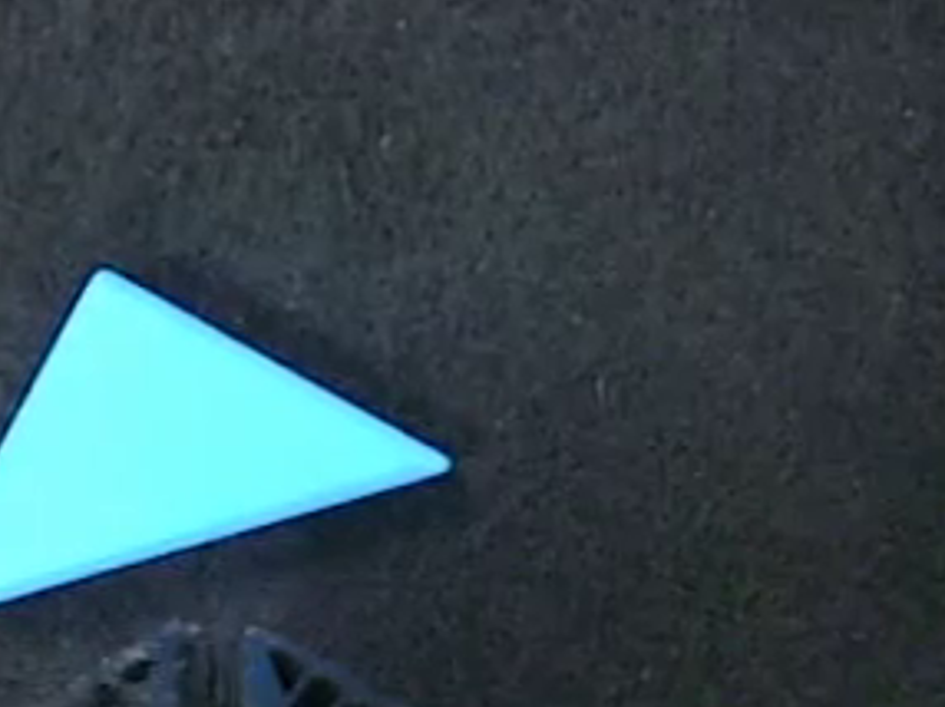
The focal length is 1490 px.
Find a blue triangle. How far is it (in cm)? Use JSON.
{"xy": [163, 434], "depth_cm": 12.5}
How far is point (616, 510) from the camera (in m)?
0.14
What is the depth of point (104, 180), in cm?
13.2
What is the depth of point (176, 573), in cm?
13.4
